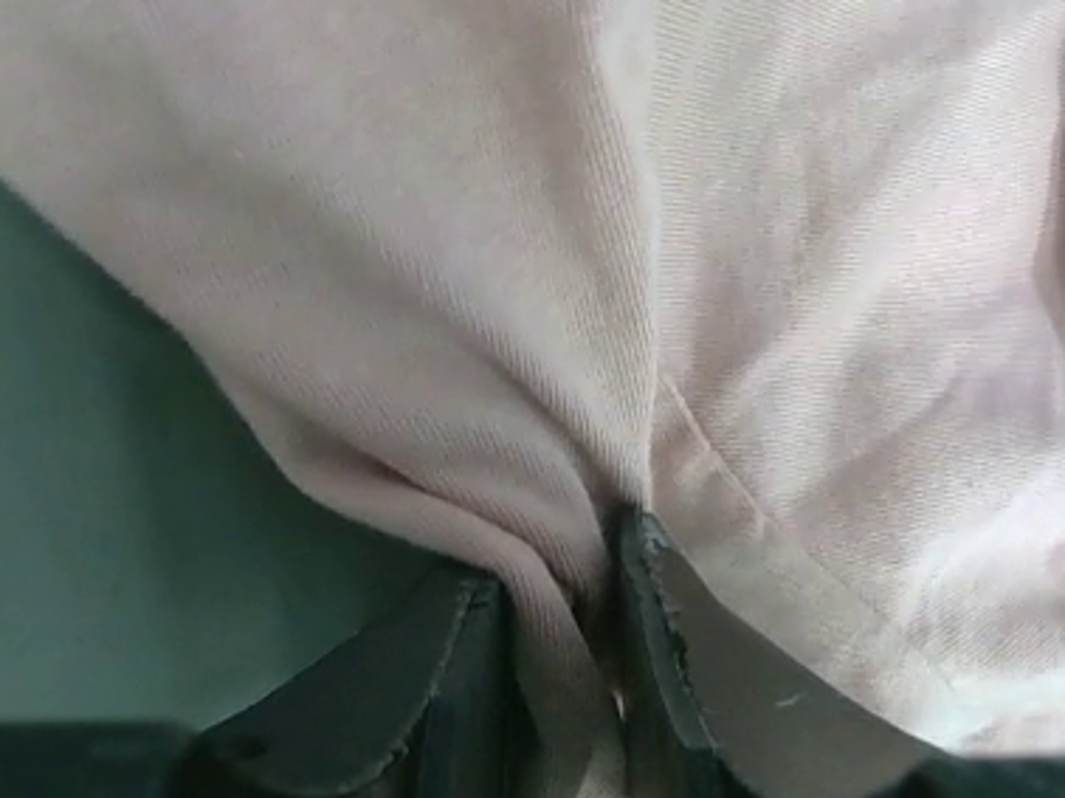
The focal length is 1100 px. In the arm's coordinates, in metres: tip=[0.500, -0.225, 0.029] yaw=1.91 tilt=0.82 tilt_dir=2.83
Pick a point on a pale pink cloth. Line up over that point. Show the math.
Pale pink cloth: pixel (860, 145)
Going straight down, the gripper lands at: (559, 541)
Error right in the image ≈ 0.047 m
Error up in the image ≈ 0.051 m
Image right, in the arm's axes = (cos(yaw), sin(yaw)) = (cos(1.91), sin(1.91)) = (-0.333, 0.943)
Image up, in the arm's axes = (-sin(yaw), cos(yaw)) = (-0.943, -0.333)
Move = error right × image right + error up × image up = 0.047 × (-0.333, 0.943) + 0.051 × (-0.943, -0.333) = (-0.064, 0.027) m
Goal = tip + move = (0.500, -0.225) + (-0.064, 0.027) = (0.436, -0.198) m
Distance to move = √((-0.064)² + 0.027²) = 0.069 m
Lined up already (within 0.02 m)? 0.069 ≥ 0.02, so no
